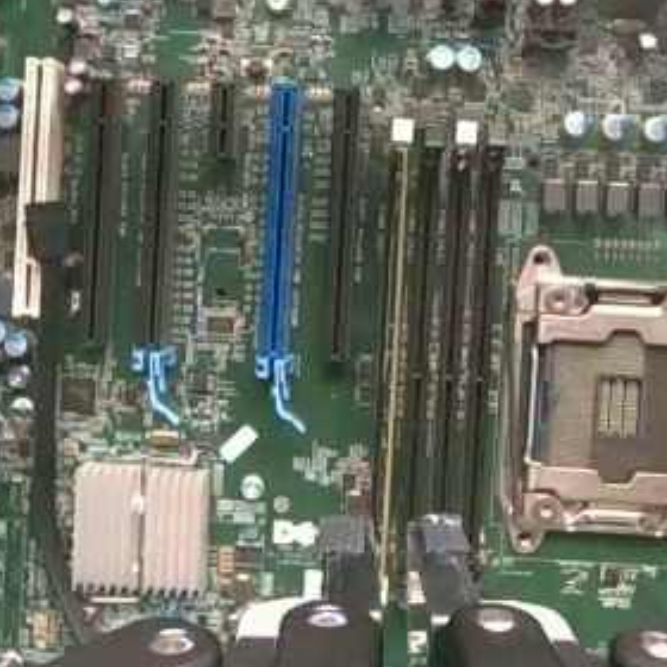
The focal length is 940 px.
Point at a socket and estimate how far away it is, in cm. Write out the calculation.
Position in the image: (620, 399)
Opposite edges: (611, 534), (625, 282)
Size in the image = √((625 - 611)² + (534 - 282)²) = 252 px
Physical size ≈ 8.4 cm
Distance from the camera = focal length × physical size / size in the image = 940 × 8.4 / 252 = 31.3 cm
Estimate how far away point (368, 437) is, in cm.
31.7
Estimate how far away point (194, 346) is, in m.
0.320
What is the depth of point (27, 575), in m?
0.323
